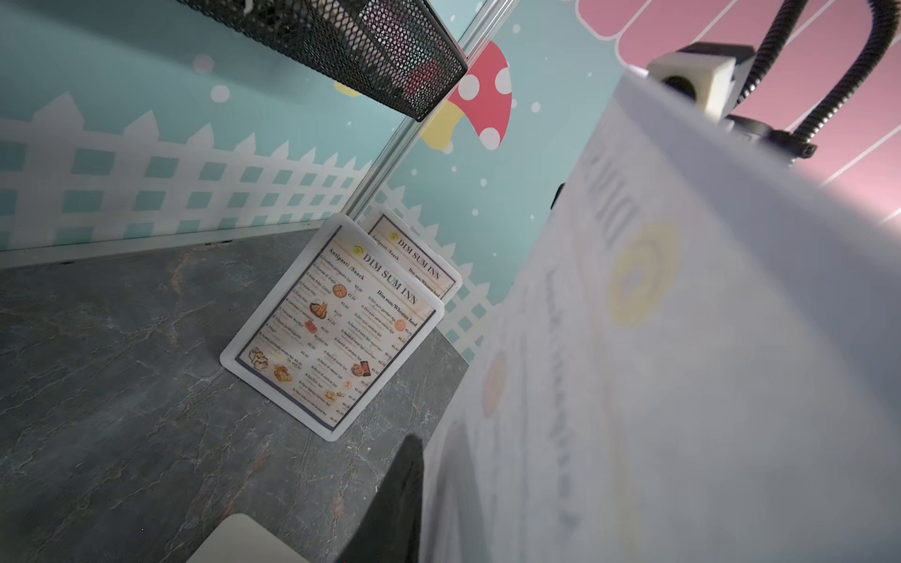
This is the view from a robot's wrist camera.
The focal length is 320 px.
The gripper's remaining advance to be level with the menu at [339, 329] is 24 centimeters.
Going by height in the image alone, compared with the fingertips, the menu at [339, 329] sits higher.
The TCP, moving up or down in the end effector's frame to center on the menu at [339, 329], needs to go 14 centimeters down.
